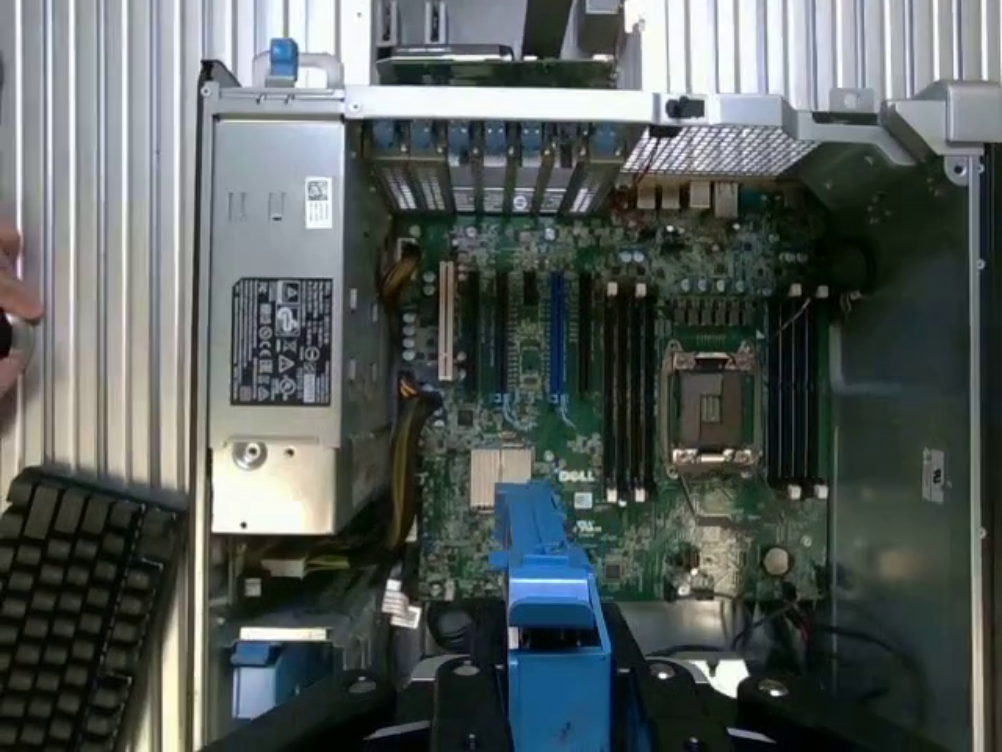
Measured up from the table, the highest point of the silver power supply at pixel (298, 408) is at 162 mm.
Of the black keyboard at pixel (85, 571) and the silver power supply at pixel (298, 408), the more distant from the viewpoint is the black keyboard.
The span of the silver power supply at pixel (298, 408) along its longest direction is 208 mm.
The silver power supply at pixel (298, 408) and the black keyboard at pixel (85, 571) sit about 264 mm from each other.
